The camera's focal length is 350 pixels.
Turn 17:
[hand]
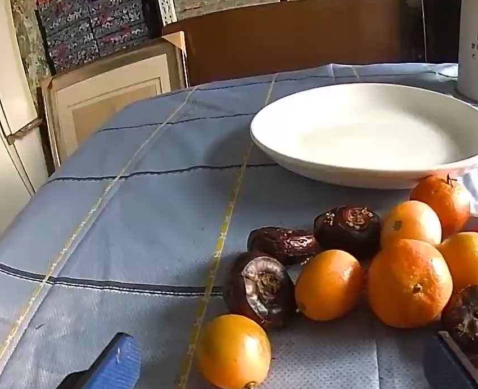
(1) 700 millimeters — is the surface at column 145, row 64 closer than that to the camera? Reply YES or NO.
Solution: NO
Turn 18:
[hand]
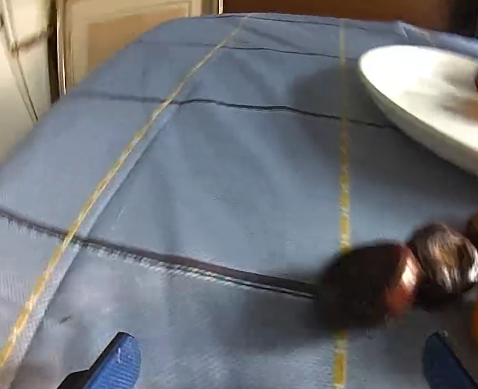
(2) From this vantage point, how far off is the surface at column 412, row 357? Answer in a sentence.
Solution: The surface at column 412, row 357 appears at a camera distance of 123 millimeters.
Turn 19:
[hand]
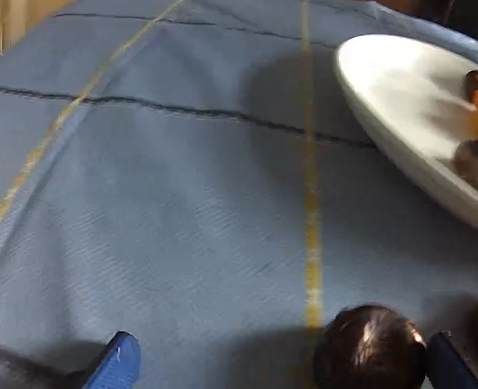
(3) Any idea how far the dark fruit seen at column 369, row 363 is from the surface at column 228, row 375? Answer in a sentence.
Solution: distance from the dark fruit seen at column 369, row 363 to the surface at column 228, row 375 is roughly 49 millimeters
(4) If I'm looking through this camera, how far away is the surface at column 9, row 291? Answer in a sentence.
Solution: From where the picture was taken, the surface at column 9, row 291 is about 121 millimeters away.
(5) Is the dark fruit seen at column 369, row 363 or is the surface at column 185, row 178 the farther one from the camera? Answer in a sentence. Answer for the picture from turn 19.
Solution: Of the dark fruit seen at column 369, row 363 and the surface at column 185, row 178, the one sitting further away is the surface at column 185, row 178.
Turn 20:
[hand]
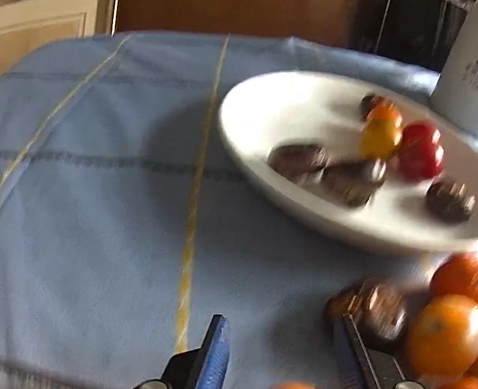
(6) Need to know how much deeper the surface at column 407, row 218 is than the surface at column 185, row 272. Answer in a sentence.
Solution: The surface at column 407, row 218 is more remote from the camera than the surface at column 185, row 272 by 46 millimeters.
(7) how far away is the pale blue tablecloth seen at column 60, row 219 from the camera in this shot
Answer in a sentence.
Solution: The scene depth at the pale blue tablecloth seen at column 60, row 219 is 204 millimeters.
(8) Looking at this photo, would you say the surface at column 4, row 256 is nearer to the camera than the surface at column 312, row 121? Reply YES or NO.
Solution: YES
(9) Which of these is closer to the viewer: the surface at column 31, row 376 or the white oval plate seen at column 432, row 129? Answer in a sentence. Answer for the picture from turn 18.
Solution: Comparing the surface at column 31, row 376 with the white oval plate seen at column 432, row 129, the nearer to the camera is the surface at column 31, row 376.
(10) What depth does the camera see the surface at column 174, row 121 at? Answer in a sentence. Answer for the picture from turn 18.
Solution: The surface at column 174, row 121 appears at a camera distance of 281 millimeters.
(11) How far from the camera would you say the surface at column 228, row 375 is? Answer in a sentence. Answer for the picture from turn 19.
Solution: The z-distance from the camera to the surface at column 228, row 375 is 109 millimeters.
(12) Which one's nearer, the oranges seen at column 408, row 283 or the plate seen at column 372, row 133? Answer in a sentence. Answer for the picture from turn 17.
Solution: The nearer to the camera, of the oranges seen at column 408, row 283 and the plate seen at column 372, row 133, is the oranges.
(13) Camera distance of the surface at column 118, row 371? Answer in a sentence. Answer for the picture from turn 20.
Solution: The photo places the surface at column 118, row 371 at a depth of 137 millimeters.
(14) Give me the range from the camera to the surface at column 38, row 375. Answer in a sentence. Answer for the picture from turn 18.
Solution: The camera is separated from the surface at column 38, row 375 by 126 millimeters.
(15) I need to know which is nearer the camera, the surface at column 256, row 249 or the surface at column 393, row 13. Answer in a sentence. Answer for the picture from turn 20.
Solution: Of the surface at column 256, row 249 and the surface at column 393, row 13, the lower depth value goes to the surface at column 256, row 249.
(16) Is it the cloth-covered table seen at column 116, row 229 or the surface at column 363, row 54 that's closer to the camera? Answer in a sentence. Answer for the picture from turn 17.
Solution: Of the cloth-covered table seen at column 116, row 229 and the surface at column 363, row 54, the camera is closer to the cloth-covered table seen at column 116, row 229.
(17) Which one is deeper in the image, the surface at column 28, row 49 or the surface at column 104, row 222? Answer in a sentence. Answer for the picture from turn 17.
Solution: As for the surface at column 104, row 222 and the surface at column 28, row 49, the farther away is the surface at column 28, row 49.
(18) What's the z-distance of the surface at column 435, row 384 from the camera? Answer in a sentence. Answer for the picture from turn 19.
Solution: The surface at column 435, row 384 lies at roughly 86 millimeters from the camera.
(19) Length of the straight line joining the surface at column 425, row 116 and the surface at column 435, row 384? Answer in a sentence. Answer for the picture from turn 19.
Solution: The 3D distance between the surface at column 425, row 116 and the surface at column 435, row 384 comes to 208 millimeters.
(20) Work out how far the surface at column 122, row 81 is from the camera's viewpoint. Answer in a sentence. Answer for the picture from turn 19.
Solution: Relative to the camera, the surface at column 122, row 81 sits at a depth of 232 millimeters.
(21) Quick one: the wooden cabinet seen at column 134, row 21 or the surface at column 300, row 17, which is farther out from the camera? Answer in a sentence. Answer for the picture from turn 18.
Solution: Between the surface at column 300, row 17 and the wooden cabinet seen at column 134, row 21, the one lying at greater depth is the wooden cabinet seen at column 134, row 21.
